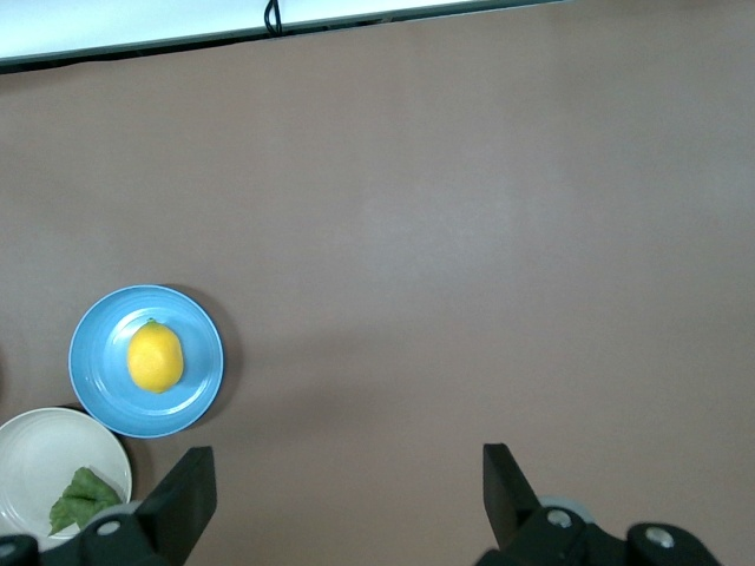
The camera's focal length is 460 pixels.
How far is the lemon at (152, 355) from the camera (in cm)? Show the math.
Actual span: about 7.5 cm
Opposite edges: (133, 336), (177, 380)
Span in pixels = sqrt((177 - 133)^2 + (380 - 336)^2) = 62 px
Depth = focal length * actual span / span in pixels = 460 * 7.5 / 62 = 55.6 cm
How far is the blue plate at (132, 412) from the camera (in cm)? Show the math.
Actual span: about 19.9 cm
Opposite edges: (92, 307), (200, 415)
Span in pixels = sqrt((200 - 92)^2 + (415 - 307)^2) = 153 px
Depth = focal length * actual span / span in pixels = 460 * 19.9 / 153 = 59.8 cm
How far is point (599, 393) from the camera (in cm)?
61.5
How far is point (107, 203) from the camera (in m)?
0.609
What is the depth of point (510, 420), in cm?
61.4
